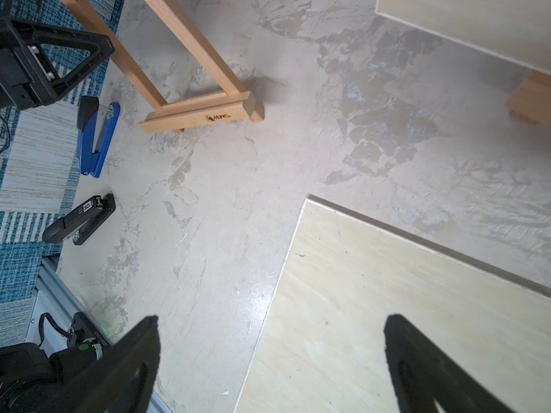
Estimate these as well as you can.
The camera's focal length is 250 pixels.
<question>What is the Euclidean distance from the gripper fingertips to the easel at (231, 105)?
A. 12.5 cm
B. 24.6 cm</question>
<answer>B</answer>
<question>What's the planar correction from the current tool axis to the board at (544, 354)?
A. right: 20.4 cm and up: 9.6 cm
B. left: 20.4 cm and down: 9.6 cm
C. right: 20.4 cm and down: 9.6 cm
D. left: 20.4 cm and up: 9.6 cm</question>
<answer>C</answer>
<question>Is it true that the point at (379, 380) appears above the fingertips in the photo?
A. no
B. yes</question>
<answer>A</answer>
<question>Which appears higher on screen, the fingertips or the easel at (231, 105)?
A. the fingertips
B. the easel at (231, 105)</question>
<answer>B</answer>
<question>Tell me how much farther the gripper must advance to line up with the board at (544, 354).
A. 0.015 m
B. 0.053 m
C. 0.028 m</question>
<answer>B</answer>
